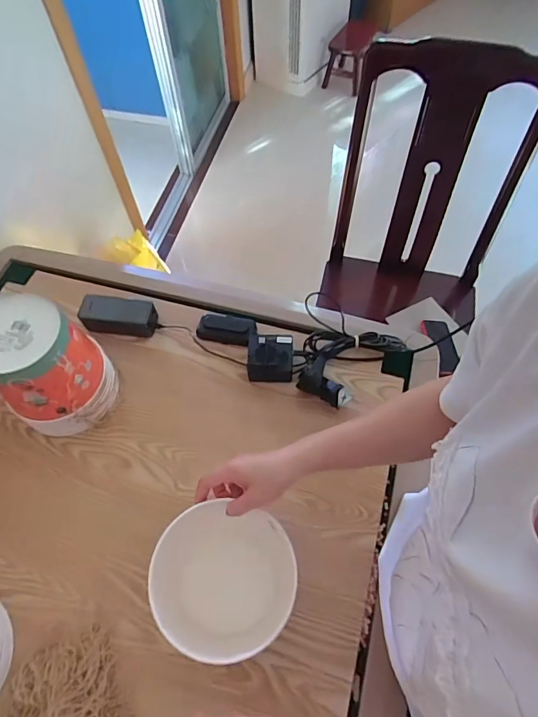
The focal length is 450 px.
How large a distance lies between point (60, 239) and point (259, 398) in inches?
37.18

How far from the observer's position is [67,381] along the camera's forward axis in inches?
26.03

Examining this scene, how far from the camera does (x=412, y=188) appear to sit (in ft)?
3.841

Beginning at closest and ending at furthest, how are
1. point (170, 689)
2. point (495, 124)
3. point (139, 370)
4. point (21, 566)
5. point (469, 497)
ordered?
1. point (469, 497)
2. point (170, 689)
3. point (21, 566)
4. point (139, 370)
5. point (495, 124)

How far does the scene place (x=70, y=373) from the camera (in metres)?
0.648

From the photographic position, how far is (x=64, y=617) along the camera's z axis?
24.45 inches

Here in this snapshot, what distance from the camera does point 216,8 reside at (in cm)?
215.6

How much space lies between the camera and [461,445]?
362mm

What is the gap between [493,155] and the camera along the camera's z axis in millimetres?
1091

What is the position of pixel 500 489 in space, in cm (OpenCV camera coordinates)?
(15.7, 8.9, 30.4)

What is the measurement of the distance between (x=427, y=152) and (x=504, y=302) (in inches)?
35.13

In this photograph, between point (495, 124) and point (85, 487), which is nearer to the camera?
point (85, 487)

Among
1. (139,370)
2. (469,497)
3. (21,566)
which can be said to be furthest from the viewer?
(139,370)

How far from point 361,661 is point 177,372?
1.698 ft

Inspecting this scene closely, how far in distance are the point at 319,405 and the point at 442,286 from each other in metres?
0.805

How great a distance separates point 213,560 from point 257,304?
18.41 inches

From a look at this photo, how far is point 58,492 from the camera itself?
2.291ft

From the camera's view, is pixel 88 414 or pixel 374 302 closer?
pixel 88 414

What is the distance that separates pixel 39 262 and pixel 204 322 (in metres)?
0.403

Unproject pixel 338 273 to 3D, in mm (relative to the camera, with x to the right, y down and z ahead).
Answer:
(216, -261, 1386)

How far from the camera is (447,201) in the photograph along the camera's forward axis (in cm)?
119.3

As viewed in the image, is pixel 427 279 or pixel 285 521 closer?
pixel 285 521

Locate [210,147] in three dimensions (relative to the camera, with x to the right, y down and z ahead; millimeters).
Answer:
(-300, -1084, 2309)
